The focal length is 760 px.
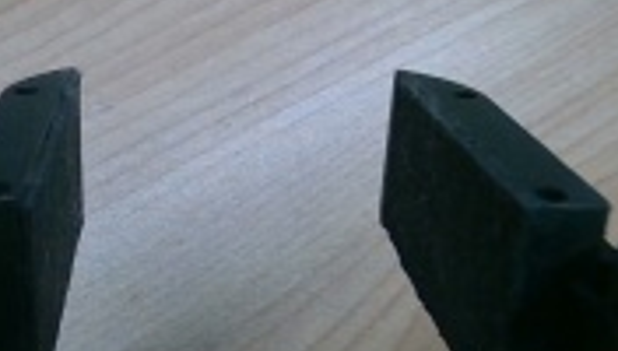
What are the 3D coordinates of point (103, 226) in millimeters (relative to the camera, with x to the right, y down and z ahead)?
(-39, 10, 142)

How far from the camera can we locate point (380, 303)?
14.5 cm

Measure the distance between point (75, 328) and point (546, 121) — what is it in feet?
0.341

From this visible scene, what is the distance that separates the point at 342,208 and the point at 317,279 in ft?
0.050

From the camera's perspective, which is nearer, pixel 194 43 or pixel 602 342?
pixel 602 342

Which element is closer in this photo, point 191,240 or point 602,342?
point 602,342

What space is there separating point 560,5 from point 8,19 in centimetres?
12.6

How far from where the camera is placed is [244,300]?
140 millimetres

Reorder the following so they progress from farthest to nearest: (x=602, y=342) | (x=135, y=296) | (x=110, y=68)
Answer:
1. (x=110, y=68)
2. (x=135, y=296)
3. (x=602, y=342)

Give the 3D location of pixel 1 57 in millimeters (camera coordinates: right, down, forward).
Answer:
(-66, -25, 155)

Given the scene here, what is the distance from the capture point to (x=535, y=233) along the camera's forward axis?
7.7 cm

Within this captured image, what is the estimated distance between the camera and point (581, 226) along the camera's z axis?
3.04 inches

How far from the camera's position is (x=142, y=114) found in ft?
0.507

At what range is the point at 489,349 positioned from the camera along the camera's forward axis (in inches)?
3.31

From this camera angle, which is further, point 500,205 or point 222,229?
point 222,229

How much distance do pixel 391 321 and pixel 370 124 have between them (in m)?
0.041

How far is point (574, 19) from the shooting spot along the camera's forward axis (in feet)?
0.606

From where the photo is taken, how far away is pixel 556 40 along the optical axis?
0.181 m

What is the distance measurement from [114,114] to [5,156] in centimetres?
7.8

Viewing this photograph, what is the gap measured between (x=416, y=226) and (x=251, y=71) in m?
0.074

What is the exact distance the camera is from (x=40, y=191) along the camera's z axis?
0.244 feet

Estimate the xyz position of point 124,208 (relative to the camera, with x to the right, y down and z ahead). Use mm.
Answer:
(-35, 7, 144)

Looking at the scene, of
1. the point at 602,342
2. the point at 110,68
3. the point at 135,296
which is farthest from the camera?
the point at 110,68
